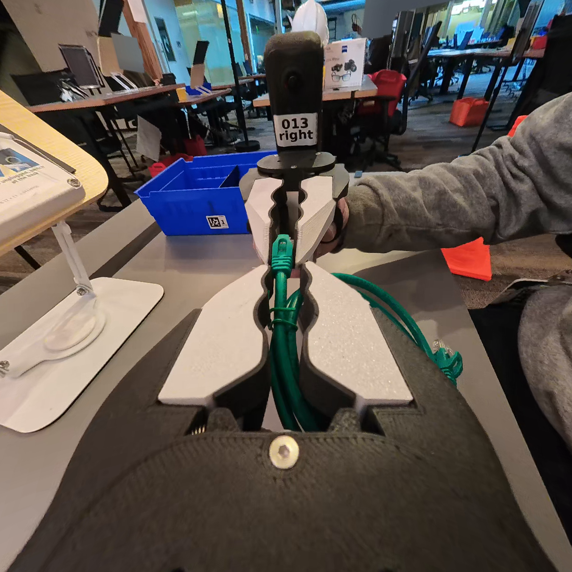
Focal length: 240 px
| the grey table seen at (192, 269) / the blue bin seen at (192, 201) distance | 13.0 cm |
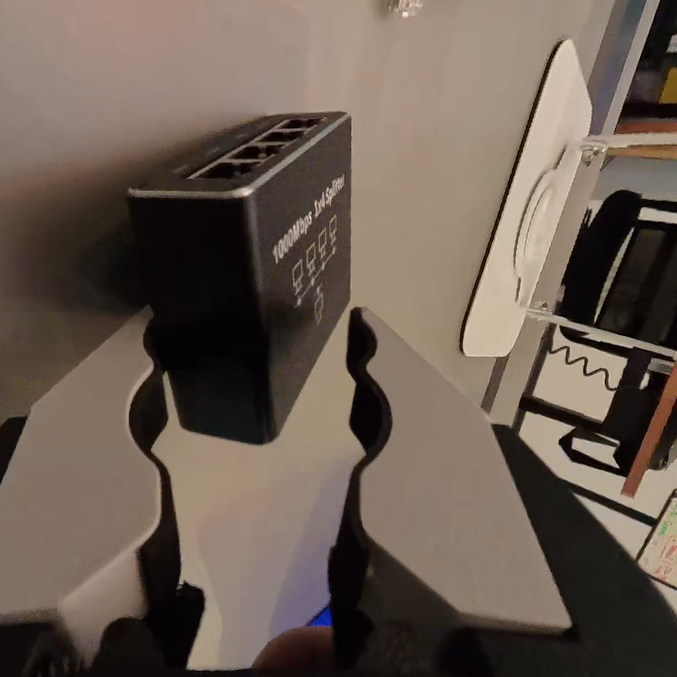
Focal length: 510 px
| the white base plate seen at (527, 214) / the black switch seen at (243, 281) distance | 36.1 cm |
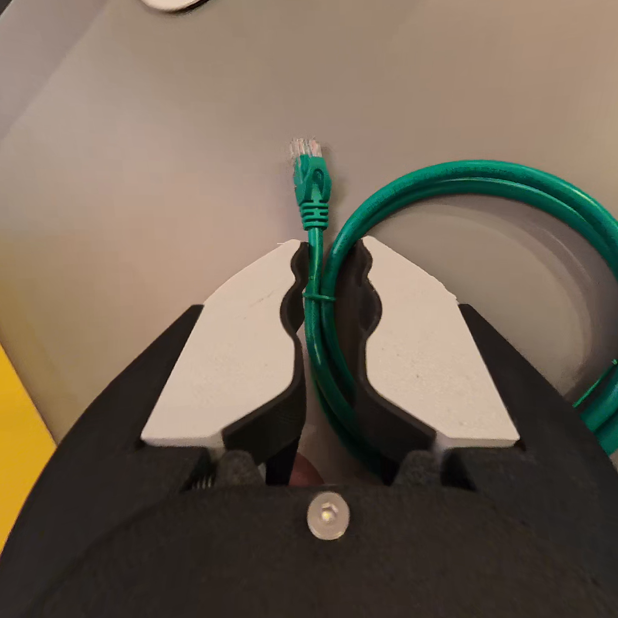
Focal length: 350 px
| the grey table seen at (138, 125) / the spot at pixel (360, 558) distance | 20.6 cm |
